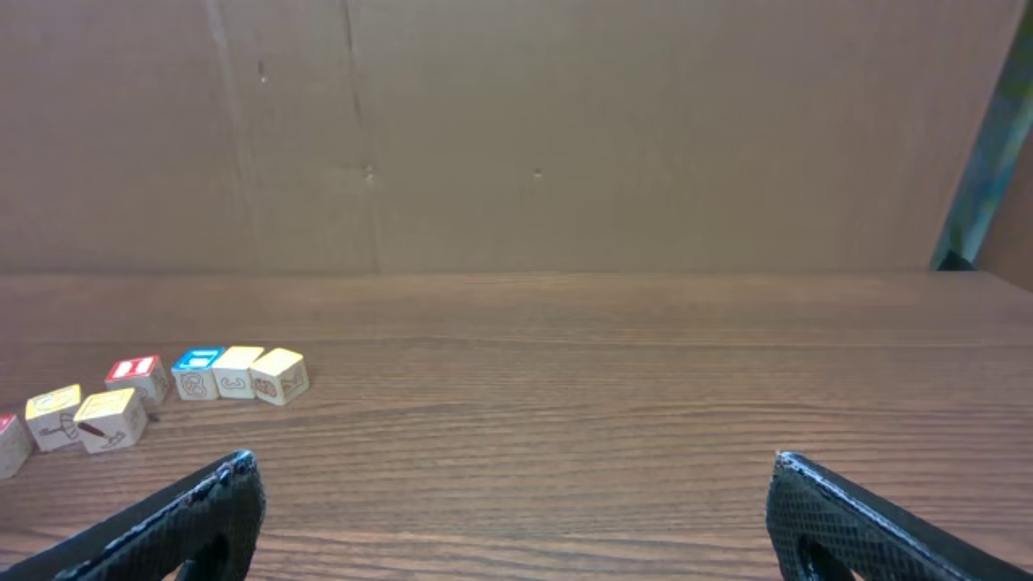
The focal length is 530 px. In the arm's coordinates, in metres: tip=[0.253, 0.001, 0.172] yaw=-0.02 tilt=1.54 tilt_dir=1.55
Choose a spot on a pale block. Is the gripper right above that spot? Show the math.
Pale block: pixel (113, 417)
Going straight down, the gripper lands: below the picture
Offset right in the picture: about -0.277 m
Offset up in the picture: about 0.208 m
Picture right, in the arm's axes = (cos(yaw), sin(yaw)) = (cos(-0.02), sin(-0.02)) = (1.000, -0.020)
Picture up, in the arm's axes = (-sin(yaw), cos(yaw)) = (0.020, 1.000)
Move = offset right * picture right + offset up * picture up = -0.277 * (1.000, -0.020) + 0.208 * (0.020, 1.000) = (-0.273, 0.214) m
Target = tip + move = (0.253, 0.001) + (-0.273, 0.214) = (-0.020, 0.215) m
Length of the move = sqrt((-0.273)^2 + 0.214^2) = 0.347 m
Lined up (within 0.02 m)? 0.347 >= 0.02, so no
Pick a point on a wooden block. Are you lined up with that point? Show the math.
Wooden block: pixel (52, 409)
Going straight down, the gripper lands: below the picture
Offset right in the picture: about -0.321 m
Offset up in the picture: about 0.213 m
Picture right, in the arm's axes = (cos(yaw), sin(yaw)) = (cos(-0.02), sin(-0.02)) = (1.000, -0.020)
Picture up, in the arm's axes = (-sin(yaw), cos(yaw)) = (0.020, 1.000)
Move = offset right * picture right + offset up * picture up = -0.321 * (1.000, -0.020) + 0.213 * (0.020, 1.000) = (-0.317, 0.219) m
Target = tip + move = (0.253, 0.001) + (-0.317, 0.219) = (-0.064, 0.220) m
Length of the move = sqrt((-0.317)^2 + 0.219^2) = 0.385 m
Lined up (within 0.02 m)? 0.385 >= 0.02, so no
